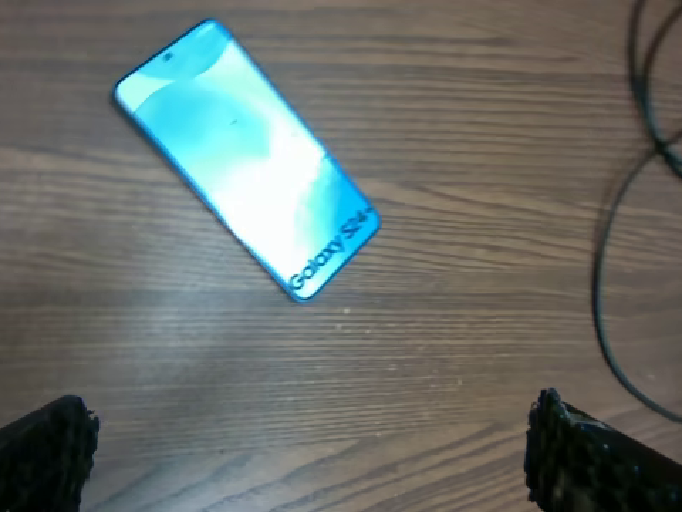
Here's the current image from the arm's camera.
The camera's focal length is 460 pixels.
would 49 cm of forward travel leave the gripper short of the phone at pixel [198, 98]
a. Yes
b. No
b
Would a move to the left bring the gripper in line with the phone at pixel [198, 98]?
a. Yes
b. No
a
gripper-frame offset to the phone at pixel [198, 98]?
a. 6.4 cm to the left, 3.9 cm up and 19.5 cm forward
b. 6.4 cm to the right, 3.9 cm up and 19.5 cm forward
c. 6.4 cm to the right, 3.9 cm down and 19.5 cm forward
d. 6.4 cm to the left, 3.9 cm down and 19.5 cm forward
a
